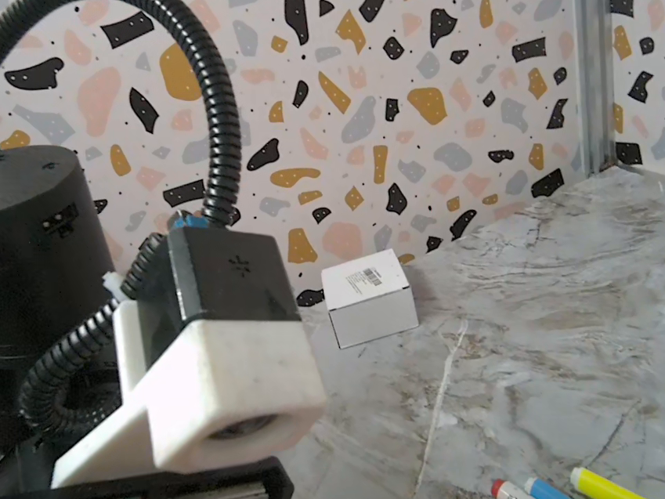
> Which is nearer to the camera, would you say: the yellow pen or the small white cardboard box?
The yellow pen
> Can you estimate how wide the small white cardboard box actually is?
88 mm
